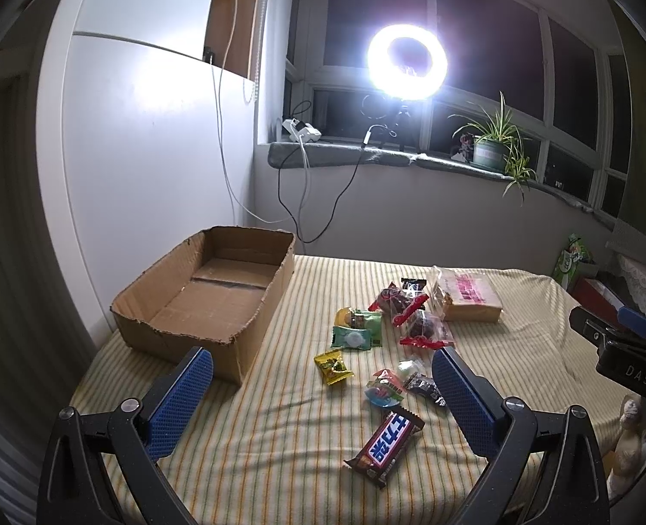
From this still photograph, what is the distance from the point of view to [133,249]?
1.026 feet

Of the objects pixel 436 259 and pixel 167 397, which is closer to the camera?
pixel 167 397

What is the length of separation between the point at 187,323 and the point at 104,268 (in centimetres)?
13.7

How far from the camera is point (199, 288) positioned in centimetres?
37.0

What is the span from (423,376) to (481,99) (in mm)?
1651

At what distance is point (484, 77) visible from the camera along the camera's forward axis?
1.122 meters

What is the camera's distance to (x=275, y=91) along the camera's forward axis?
31.79 inches

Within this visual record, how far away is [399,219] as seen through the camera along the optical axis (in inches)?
30.93

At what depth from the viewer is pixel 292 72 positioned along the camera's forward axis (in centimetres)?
105.2

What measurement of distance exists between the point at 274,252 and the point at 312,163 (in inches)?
15.91

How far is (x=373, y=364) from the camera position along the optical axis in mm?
272

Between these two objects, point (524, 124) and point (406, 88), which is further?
point (524, 124)

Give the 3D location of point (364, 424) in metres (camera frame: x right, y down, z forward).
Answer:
(0.037, 0.144, 0.203)

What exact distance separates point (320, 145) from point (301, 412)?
696mm

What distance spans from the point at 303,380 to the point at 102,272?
0.283m

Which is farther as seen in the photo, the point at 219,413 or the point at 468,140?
the point at 468,140

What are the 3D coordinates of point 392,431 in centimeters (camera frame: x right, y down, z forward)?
(5.7, 13.6, 17.8)

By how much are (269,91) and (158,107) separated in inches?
22.04

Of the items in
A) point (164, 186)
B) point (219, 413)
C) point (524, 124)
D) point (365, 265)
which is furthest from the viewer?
point (524, 124)

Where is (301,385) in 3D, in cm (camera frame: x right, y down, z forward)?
(-2.1, 12.0, 24.0)

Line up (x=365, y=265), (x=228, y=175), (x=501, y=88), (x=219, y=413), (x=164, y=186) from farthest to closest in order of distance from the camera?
(x=501, y=88) > (x=228, y=175) > (x=365, y=265) > (x=164, y=186) > (x=219, y=413)

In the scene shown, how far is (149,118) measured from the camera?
0.288m

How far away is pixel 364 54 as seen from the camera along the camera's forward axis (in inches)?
45.60
